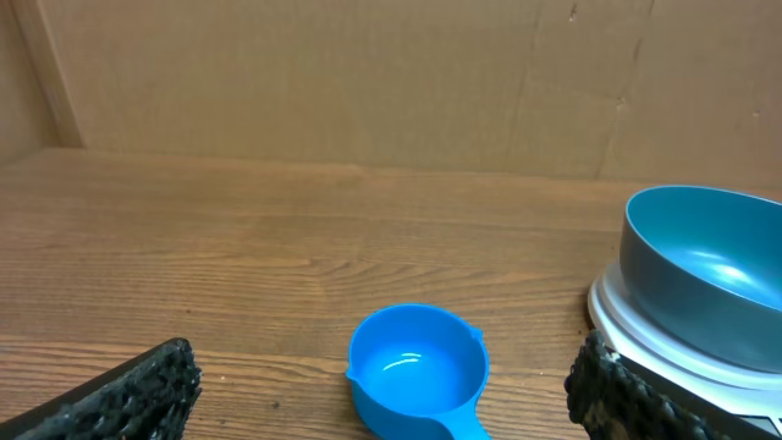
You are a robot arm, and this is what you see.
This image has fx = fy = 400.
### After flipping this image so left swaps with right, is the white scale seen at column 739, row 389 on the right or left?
left

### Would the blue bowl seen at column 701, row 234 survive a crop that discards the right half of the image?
no

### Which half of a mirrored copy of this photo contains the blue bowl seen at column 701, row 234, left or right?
left

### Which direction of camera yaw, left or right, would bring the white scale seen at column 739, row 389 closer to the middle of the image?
right

